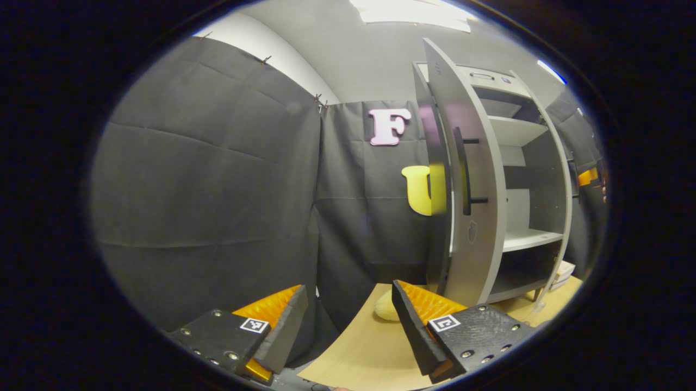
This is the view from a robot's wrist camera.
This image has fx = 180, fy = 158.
the surface at [340, 81] camera distance - 2290 mm.
depth of the surface at [347, 154] - 1071 mm.
the surface at [333, 280] distance to camera - 966 mm.
the surface at [298, 268] camera range - 862 mm.
the surface at [346, 106] depth estimate - 1179 mm.
range the surface at [340, 81] to the surface at [370, 155] - 2321 mm.
straight-line distance the surface at [350, 170] to the surface at [346, 106] - 641 mm.
the surface at [350, 170] distance to camera - 1041 mm.
